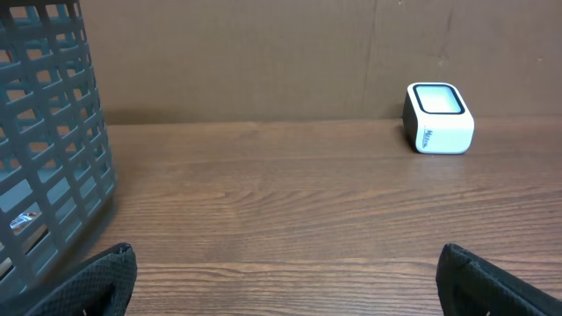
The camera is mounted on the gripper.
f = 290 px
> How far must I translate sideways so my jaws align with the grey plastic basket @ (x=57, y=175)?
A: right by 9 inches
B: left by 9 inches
B
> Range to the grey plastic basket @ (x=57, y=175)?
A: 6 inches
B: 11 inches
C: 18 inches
B
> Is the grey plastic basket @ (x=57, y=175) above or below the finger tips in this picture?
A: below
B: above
B
